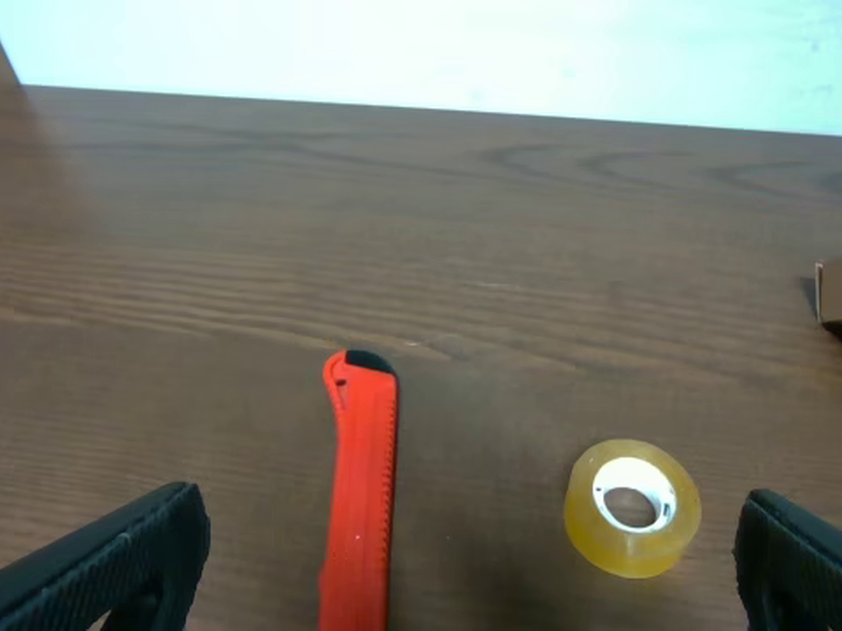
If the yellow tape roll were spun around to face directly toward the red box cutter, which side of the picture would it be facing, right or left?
left
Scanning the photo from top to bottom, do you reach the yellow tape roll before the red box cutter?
no
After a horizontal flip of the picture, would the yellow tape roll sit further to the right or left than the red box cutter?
left
